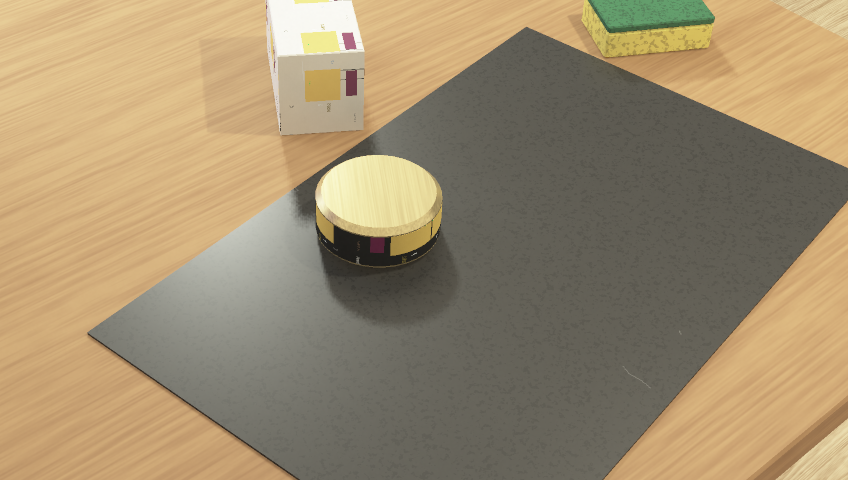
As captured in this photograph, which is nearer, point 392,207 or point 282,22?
point 392,207

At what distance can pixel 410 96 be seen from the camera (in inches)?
40.07

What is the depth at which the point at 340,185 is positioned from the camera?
2.862 feet

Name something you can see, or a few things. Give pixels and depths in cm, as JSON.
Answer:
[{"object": "box", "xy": [315, 65], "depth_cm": 93.6}]

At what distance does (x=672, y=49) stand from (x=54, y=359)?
566 millimetres

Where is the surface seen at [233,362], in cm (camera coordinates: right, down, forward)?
(-11.6, 7.5, 79.4)

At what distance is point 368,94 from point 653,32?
241mm

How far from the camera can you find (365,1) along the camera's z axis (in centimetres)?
112.2

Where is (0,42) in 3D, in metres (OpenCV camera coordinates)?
(-0.340, -0.159, 1.049)

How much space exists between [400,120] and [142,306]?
0.265 m

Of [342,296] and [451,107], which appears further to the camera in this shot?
[451,107]

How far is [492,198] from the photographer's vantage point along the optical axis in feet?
3.033

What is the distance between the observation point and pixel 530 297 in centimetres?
84.9

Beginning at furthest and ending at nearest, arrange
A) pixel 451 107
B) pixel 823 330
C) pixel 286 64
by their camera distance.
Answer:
pixel 451 107
pixel 286 64
pixel 823 330

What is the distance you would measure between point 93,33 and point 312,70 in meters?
0.233

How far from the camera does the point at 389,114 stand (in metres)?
0.999

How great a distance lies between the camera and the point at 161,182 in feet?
3.033

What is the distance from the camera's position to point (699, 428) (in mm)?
773
